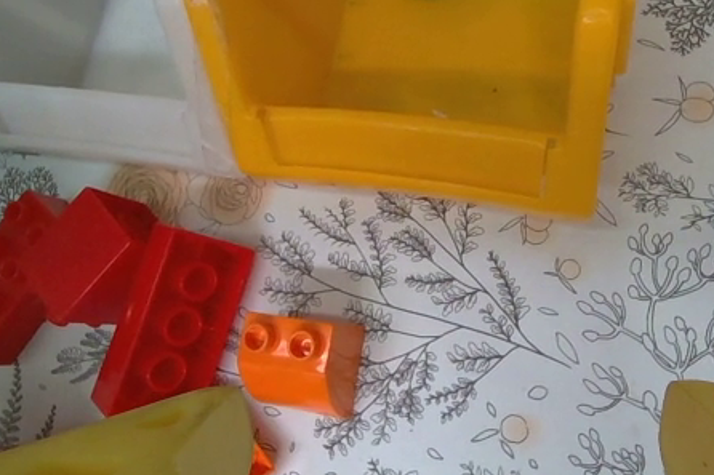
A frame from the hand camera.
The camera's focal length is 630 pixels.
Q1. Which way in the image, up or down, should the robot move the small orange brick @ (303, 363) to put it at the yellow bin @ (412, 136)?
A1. up

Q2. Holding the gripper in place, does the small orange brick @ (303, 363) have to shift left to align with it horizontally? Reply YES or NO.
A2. NO

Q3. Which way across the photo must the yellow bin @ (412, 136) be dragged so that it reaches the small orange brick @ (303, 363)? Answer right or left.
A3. left

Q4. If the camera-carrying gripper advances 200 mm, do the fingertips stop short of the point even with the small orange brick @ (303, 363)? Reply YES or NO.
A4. NO

